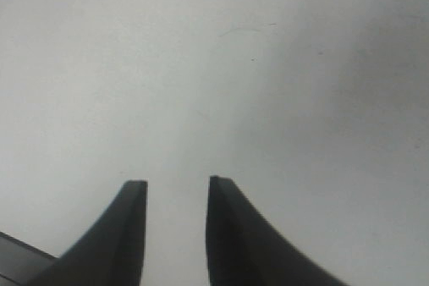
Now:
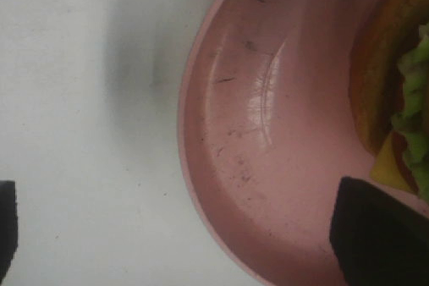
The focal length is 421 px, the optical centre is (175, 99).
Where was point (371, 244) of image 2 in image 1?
on the gripper
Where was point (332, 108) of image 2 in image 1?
out of view
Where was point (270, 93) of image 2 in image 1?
out of view
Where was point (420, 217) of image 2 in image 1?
on the gripper
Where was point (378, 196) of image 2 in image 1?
on the gripper
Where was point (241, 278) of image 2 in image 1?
out of view
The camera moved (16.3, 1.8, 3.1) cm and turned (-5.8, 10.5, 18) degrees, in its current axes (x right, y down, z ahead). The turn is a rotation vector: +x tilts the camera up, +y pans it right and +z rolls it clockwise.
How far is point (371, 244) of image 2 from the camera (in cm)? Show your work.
Same point in image 1: it moves with the camera, so can't triangulate
Estimated depth: about 10.2 cm
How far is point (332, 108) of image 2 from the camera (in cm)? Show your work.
Same point in image 1: out of view, so can't triangulate
Estimated depth: about 21.6 cm
